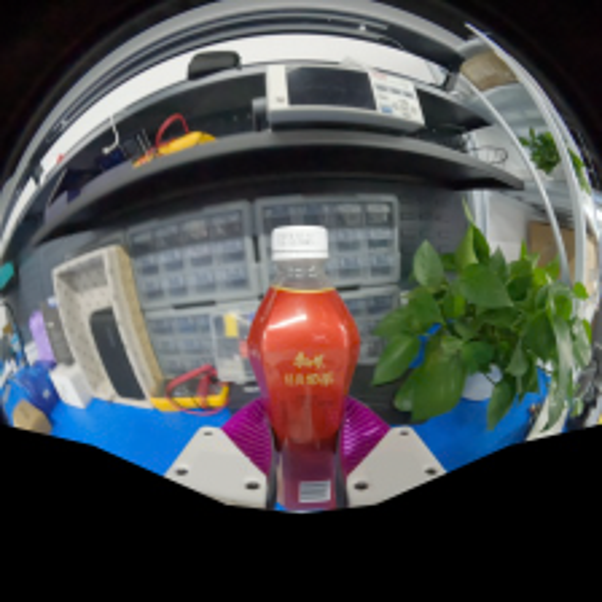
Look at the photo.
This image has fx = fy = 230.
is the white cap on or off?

On

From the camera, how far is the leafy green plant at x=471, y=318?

Close to 26.6 centimetres.

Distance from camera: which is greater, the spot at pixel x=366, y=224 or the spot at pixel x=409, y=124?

The spot at pixel x=366, y=224, by depth.

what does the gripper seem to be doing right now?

It seems to be gripping or closing in on a drink bottle.

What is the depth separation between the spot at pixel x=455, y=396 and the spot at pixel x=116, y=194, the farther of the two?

Just about 6.3 centimetres.

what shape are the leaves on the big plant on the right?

Heart-shaped, pointed tips

